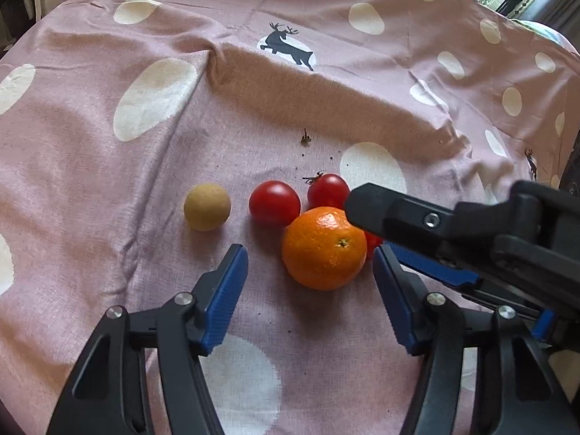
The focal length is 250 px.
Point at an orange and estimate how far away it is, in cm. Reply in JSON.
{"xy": [324, 248], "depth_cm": 11.7}
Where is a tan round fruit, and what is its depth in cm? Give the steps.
Location: (207, 205)
Opposite edges: (207, 182), (207, 231)
Size in the image = 231 - 182 = 49 px
Real size ≈ 2.6 cm
Distance from the camera = focal length * real size / size in the image = 250 * 2.6 / 49 = 13.3 cm
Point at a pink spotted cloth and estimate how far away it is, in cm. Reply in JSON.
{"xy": [190, 122], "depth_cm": 14.3}
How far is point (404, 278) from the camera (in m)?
0.089
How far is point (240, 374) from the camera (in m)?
0.100
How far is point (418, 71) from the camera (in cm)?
34.6
